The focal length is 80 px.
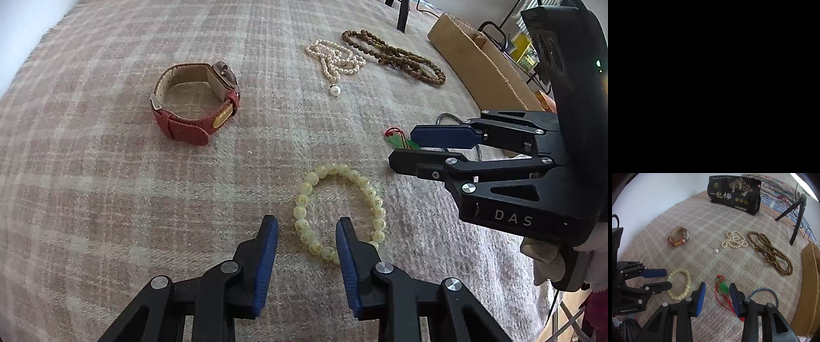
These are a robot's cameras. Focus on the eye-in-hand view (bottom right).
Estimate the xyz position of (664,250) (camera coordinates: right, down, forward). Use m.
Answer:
(-0.137, -0.034, 0.176)

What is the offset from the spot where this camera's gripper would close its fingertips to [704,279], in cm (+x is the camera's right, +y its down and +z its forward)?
(-2.3, -0.8, 0.8)

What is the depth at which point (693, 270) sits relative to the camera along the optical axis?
14.7 cm

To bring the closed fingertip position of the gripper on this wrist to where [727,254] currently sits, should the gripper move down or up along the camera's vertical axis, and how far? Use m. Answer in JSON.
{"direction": "up", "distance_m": 0.055}

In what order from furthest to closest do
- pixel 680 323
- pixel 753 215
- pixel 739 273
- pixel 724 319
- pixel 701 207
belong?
pixel 701 207 > pixel 753 215 > pixel 739 273 > pixel 724 319 > pixel 680 323

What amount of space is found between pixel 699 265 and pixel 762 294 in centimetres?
12.9

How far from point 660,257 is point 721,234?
166 mm

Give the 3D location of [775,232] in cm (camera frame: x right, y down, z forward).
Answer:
(18.9, -9.7, 19.0)

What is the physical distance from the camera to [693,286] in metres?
0.133

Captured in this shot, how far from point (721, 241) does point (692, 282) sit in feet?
0.354

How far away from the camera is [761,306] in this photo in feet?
0.216

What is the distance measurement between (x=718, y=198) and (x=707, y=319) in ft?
1.335

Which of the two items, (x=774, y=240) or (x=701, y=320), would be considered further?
(x=774, y=240)

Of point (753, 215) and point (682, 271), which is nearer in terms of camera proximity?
point (682, 271)

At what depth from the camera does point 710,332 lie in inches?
3.70

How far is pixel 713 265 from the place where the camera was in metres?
0.149

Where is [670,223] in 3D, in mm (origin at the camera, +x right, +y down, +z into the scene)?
(-171, -146, 233)

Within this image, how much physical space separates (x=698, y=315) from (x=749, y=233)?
0.645 ft

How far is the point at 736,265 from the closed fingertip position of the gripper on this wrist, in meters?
0.052

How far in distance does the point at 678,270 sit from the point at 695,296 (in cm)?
8.6

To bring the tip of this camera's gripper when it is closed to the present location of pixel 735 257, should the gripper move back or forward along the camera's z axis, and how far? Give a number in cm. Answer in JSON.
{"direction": "forward", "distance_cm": 2.4}

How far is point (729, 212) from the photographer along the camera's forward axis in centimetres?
23.9

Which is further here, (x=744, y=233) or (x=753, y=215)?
(x=753, y=215)

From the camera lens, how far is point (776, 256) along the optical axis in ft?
0.495

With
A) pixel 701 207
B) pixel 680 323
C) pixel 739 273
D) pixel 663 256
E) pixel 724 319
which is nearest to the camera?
pixel 680 323

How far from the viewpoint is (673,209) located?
0.972 feet

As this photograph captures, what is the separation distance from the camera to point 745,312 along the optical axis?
0.203 ft
